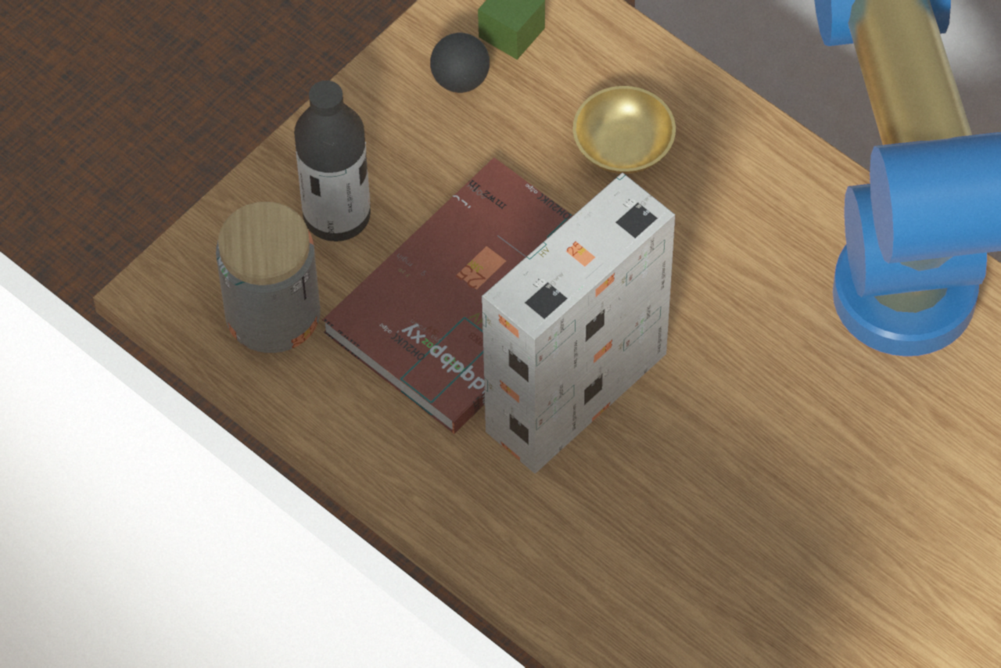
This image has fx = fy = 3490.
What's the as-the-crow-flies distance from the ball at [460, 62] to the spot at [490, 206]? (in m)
0.15

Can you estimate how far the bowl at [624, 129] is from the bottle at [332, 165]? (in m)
0.32

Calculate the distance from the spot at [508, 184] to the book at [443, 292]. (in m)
0.13

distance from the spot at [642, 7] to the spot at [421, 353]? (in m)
0.82

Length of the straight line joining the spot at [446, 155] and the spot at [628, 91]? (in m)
0.18

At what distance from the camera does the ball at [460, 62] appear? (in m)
3.26

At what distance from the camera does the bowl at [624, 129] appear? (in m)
3.28

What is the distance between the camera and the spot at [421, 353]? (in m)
3.14

